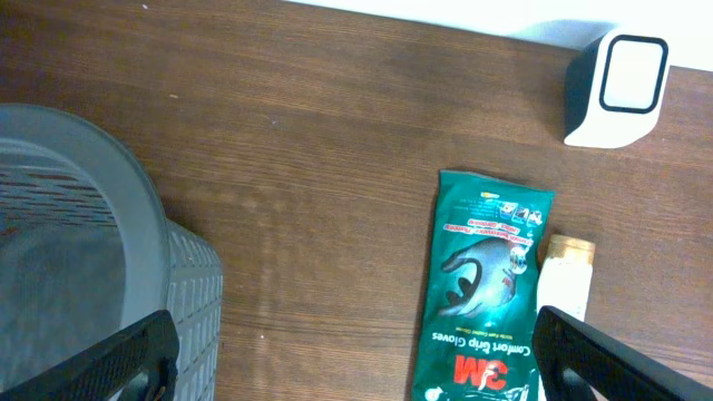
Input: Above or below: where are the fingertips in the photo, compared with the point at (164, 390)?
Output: above
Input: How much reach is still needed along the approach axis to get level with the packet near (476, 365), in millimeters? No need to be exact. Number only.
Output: 211
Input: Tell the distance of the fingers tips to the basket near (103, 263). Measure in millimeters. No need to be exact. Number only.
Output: 413
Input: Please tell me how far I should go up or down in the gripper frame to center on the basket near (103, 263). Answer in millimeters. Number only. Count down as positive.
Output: 164
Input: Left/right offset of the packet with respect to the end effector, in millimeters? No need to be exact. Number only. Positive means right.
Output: 133
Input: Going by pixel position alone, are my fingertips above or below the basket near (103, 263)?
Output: below
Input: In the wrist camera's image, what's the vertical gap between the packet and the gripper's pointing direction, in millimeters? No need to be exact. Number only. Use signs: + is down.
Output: 271
